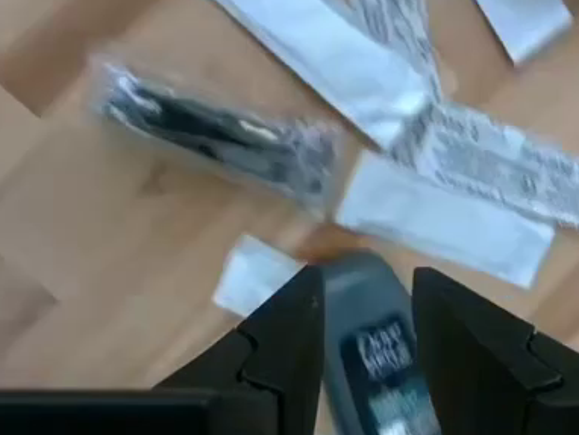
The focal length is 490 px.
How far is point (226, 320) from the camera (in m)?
0.176
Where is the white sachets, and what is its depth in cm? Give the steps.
Pixel: (441, 220)
Opposite edges: (432, 256), (457, 195)
Apparent size = √((457 - 432)² + (256 - 195)²) = 66 px
True size ≈ 2.6 cm
Distance from the camera = focal length × true size / apparent size = 490 × 2.6 / 66 = 19.3 cm
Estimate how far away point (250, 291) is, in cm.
17.6
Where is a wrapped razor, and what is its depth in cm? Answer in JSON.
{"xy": [215, 131], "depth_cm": 15.8}
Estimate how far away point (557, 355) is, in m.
0.066
